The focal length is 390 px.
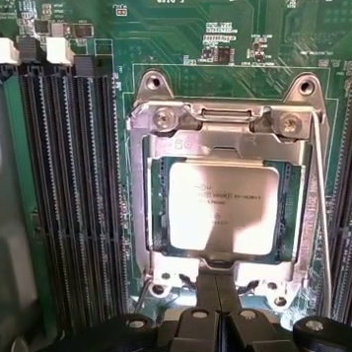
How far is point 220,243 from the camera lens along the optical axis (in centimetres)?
16.2

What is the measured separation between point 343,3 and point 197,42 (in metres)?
0.051

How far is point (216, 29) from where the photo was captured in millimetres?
140

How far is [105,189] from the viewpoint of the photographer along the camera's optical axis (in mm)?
167

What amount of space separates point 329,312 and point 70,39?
0.157 metres

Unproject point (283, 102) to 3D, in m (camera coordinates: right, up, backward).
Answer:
(0.040, 0.027, -0.144)

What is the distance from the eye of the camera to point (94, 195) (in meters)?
0.170

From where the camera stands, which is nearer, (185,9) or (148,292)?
(185,9)

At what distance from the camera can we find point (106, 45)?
149 mm

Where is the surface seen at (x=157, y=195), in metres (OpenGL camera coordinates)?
(-0.008, -0.008, -0.162)

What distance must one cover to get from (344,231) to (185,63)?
9.1 centimetres

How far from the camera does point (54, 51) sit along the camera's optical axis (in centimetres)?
13.3

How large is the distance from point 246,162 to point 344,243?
0.177 ft

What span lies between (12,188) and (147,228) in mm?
64

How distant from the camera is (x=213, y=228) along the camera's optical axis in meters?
0.159

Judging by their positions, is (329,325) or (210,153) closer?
(329,325)

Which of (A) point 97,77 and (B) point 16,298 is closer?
(A) point 97,77

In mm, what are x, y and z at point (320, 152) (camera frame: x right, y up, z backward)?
(55, 9, -147)

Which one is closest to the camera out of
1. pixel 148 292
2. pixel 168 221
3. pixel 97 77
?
pixel 97 77

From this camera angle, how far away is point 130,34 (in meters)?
0.146

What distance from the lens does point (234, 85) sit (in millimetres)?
146

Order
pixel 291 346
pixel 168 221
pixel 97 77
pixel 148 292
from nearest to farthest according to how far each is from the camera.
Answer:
pixel 291 346 → pixel 97 77 → pixel 168 221 → pixel 148 292
